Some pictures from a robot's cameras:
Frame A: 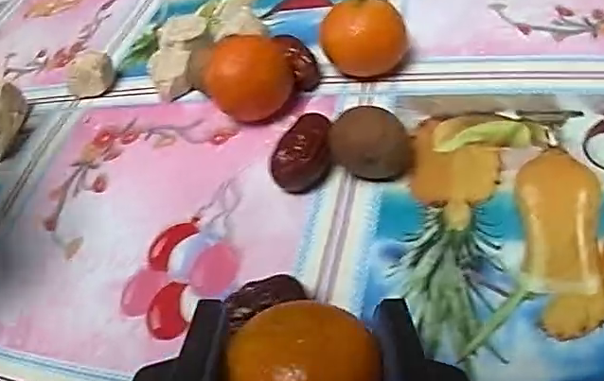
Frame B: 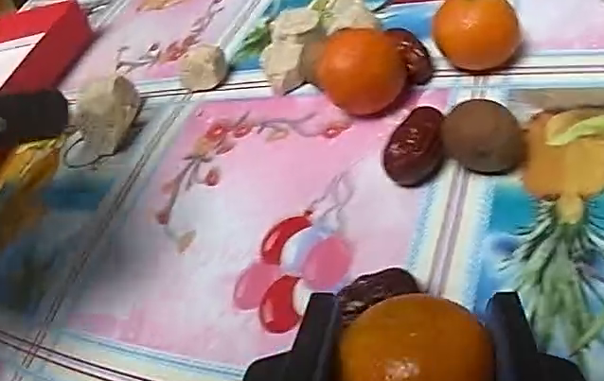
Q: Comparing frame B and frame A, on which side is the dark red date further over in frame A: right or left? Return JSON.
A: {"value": "left"}
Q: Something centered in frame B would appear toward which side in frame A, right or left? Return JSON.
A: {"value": "left"}
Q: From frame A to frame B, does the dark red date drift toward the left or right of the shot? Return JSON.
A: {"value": "right"}
